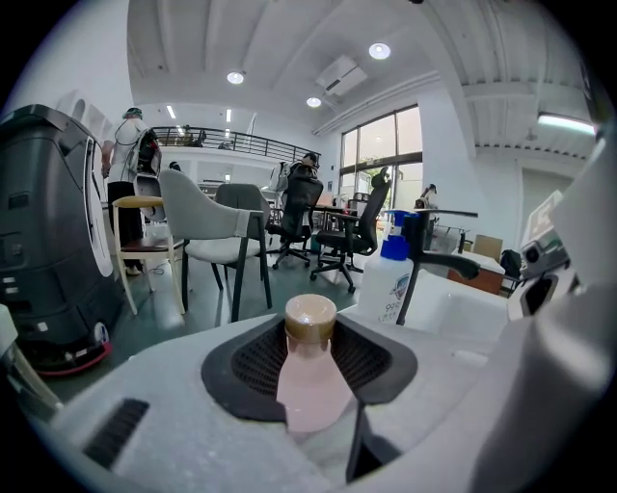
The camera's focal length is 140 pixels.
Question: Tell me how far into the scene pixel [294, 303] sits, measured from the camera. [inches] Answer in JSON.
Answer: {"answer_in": 3.7}

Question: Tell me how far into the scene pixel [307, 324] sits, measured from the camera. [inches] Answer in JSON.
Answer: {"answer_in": 3.1}

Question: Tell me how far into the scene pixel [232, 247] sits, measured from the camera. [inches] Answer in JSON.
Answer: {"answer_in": 25.8}

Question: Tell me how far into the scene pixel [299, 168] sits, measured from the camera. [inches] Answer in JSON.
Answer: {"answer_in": 57.2}

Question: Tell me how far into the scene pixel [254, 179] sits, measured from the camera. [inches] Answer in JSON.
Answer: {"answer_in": 209.3}

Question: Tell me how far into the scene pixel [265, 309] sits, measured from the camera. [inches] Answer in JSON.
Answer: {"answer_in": 35.5}

